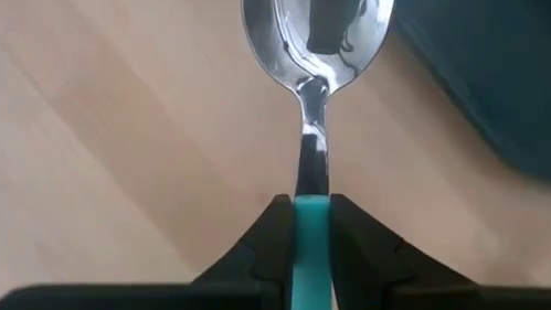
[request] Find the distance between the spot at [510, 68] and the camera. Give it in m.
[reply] 0.189 m
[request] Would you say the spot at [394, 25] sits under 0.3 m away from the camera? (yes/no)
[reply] Yes
